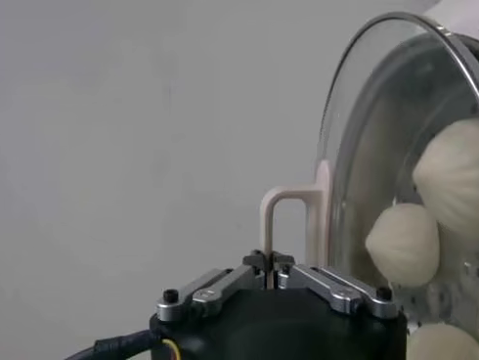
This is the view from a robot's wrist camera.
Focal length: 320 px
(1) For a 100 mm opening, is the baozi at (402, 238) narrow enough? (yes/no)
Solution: yes
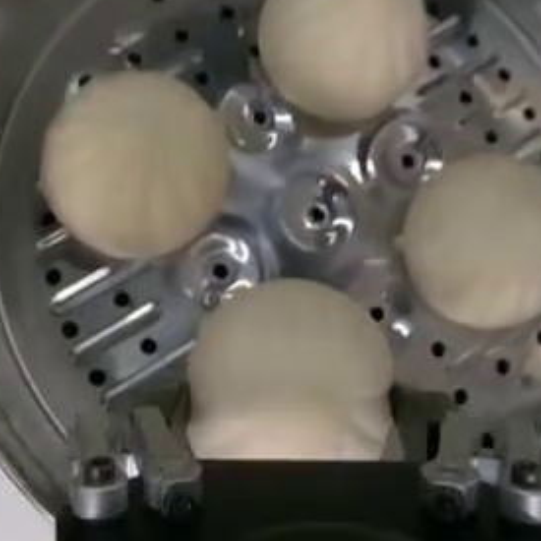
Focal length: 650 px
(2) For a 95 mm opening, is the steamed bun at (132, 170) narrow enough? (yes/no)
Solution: yes
